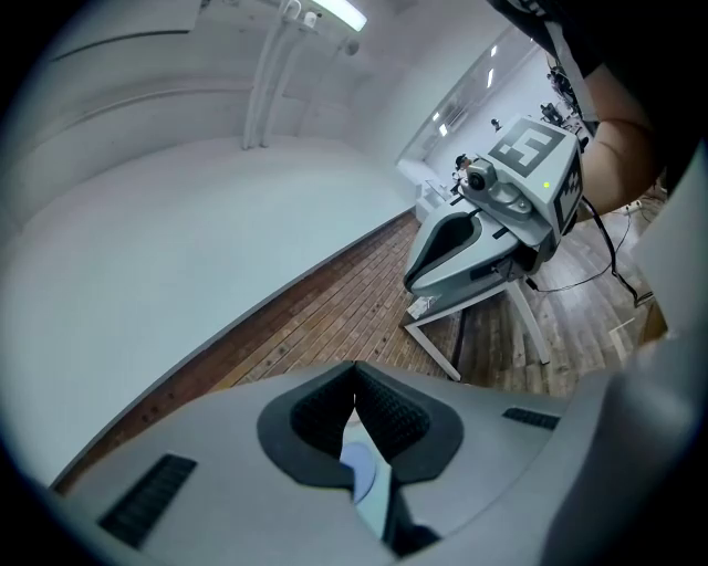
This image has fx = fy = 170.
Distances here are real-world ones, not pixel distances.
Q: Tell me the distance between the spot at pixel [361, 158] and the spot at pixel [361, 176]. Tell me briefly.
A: About 0.69 m apart.
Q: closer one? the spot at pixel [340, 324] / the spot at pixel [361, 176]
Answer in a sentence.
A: The spot at pixel [340, 324] is nearer the lens.
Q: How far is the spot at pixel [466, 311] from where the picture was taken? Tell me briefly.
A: Depth: 1.86 m.
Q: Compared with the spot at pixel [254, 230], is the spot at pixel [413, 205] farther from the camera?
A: yes
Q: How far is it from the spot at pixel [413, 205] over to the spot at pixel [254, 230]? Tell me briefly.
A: Looks like 2.20 m.
